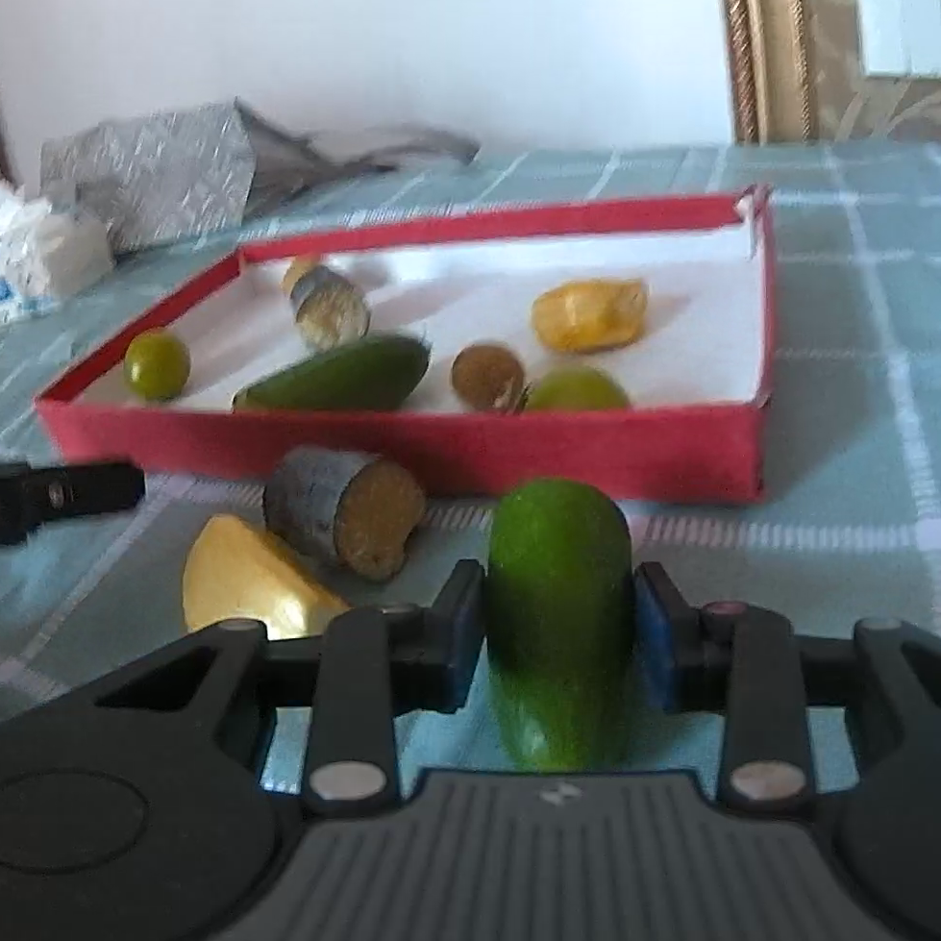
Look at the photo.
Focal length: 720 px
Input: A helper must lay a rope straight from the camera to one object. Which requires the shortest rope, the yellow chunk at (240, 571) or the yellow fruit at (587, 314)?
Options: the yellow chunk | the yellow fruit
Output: the yellow chunk
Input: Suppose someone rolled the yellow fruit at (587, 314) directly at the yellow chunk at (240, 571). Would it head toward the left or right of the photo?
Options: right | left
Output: left
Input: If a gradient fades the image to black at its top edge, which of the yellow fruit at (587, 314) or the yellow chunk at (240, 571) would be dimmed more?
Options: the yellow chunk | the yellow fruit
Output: the yellow fruit
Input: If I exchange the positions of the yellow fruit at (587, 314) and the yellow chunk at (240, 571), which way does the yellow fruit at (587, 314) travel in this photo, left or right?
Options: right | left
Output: left
